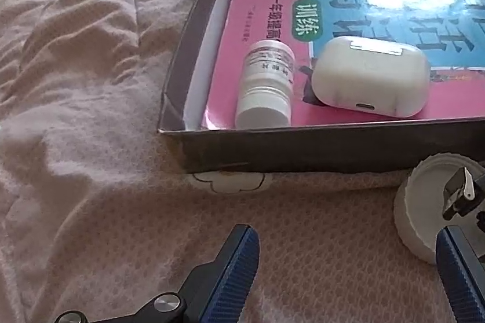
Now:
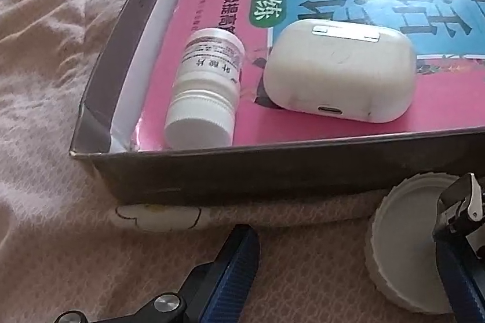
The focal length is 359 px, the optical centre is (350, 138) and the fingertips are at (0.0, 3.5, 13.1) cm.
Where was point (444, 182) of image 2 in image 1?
[457, 161]
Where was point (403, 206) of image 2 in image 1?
[422, 177]
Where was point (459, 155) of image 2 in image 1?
[464, 139]
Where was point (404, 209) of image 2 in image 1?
[427, 180]
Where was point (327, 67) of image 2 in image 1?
[361, 74]
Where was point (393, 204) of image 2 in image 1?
[415, 175]
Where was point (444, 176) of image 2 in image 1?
[456, 156]
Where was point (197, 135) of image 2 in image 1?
[265, 119]
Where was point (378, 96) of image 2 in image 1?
[402, 97]
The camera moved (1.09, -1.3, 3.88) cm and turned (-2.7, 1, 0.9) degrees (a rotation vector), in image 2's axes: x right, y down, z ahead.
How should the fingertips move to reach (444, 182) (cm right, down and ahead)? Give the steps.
In image 1: (457, 161)
Lens distortion: small
With the camera's turn undone = (457, 161) rotated by (2.7, -1, -0.9) degrees = (450, 142)
Shift in y = 142 - 182 = -40 px
Pixels from centre = 142 - 138 = 4 px
Depth = (focal length · move down - pixels from centre · move ahead) / shift = (359 · (-1.3) - 4 · 3.88) / (-40) = (-466.7 - 15.52) / (-40) = -482.22 / (-40) = 12.1 cm
Right of the camera = (x - centre x) · depth / focal length = (444 - 350) · 12.1 / 359 = 3.2 cm
Down from the camera = (y - centre y) · depth / focal length = (182 - 138) · 12.1 / 359 = 1.5 cm
Offset = (right, down, depth) - fingertips = (3.2, 1.5, 12.1) - (0.0, 3.5, 13.1) = (3.2, -2.0, -1.0) cm
If I closed now, would that point be between the fingertips? no
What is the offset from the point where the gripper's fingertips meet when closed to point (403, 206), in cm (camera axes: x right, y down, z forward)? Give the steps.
In image 1: (422, 177)
Lens distortion: small
With the camera's turn undone = (422, 177) rotated by (2.7, -1, -0.9) degrees = (416, 159)
Shift in y = 159 - 206 = -47 px
Pixels from centre = 159 - 138 = 21 px
Depth = (focal length · move down - pixels from centre · move ahead) / shift = (359 · (-1.3) - 21 · 3.88) / (-47) = (-466.7 - 81.48) / (-47) = -548.18 / (-47) = 11.7 cm
Right of the camera = (x - centre x) · depth / focal length = (403 - 350) · 11.7 / 359 = 1.7 cm
Down from the camera = (y - centre y) · depth / focal length = (206 - 138) · 11.7 / 359 = 2.2 cm
Offset = (right, down, depth) - fingertips = (1.7, 2.2, 11.7) - (0.0, 3.5, 13.1) = (1.7, -1.3, -1.4) cm
If I closed now, would that point be between the fingertips? maybe
